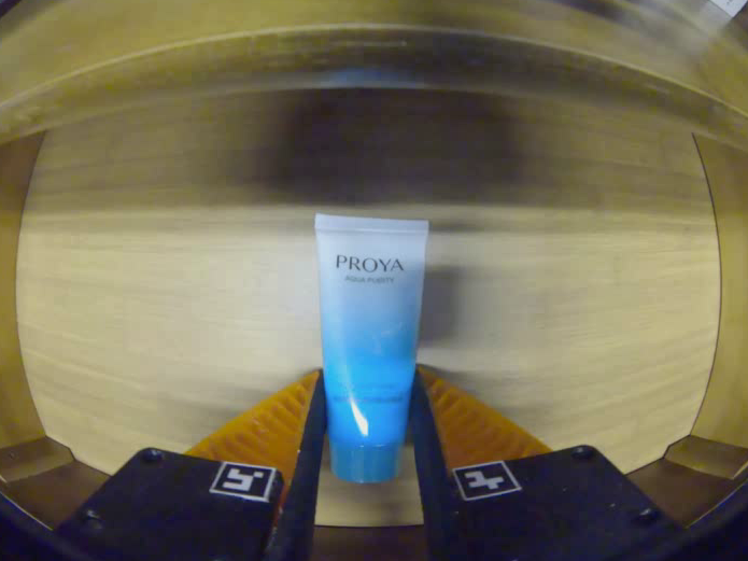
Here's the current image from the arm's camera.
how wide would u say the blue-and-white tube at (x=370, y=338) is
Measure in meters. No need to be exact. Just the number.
0.03
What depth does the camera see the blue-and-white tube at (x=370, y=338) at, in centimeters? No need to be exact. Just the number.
11
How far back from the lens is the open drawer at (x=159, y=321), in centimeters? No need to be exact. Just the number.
13
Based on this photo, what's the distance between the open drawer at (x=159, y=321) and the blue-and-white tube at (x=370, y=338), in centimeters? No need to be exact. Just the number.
10
